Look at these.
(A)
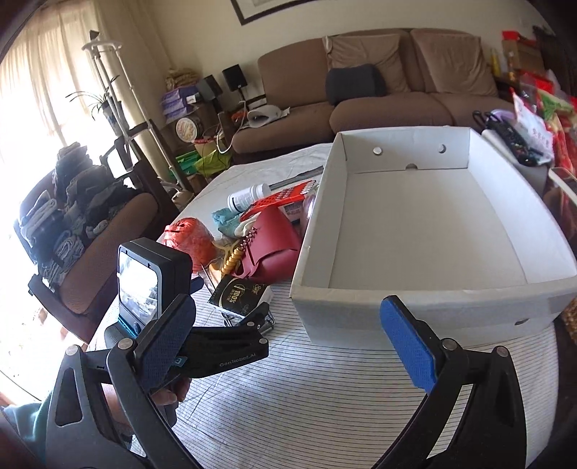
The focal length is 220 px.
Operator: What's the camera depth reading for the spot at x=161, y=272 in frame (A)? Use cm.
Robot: 13.2
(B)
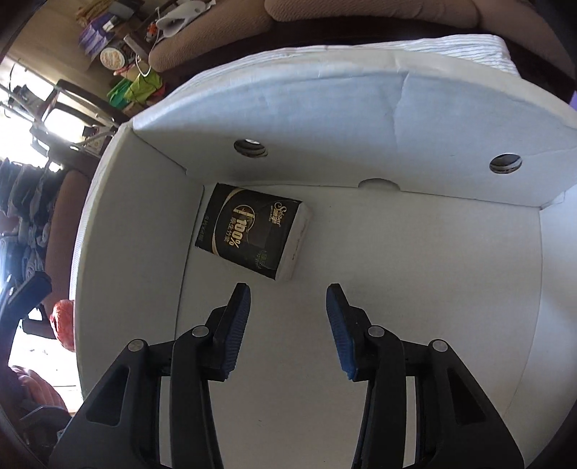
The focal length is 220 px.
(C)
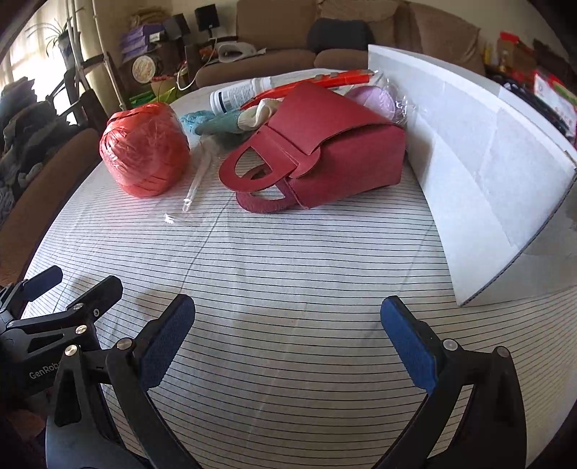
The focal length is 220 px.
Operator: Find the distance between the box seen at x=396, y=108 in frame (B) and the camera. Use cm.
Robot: 6.1
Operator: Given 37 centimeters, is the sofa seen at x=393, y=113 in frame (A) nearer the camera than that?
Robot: no
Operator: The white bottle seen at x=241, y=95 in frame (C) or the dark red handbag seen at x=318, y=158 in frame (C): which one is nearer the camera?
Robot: dark red handbag
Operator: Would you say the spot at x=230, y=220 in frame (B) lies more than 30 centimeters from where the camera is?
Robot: no
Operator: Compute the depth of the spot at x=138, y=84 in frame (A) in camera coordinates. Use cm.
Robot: 129.5
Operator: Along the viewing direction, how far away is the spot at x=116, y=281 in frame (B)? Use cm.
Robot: 10.5
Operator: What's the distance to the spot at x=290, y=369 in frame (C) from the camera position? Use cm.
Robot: 9.9
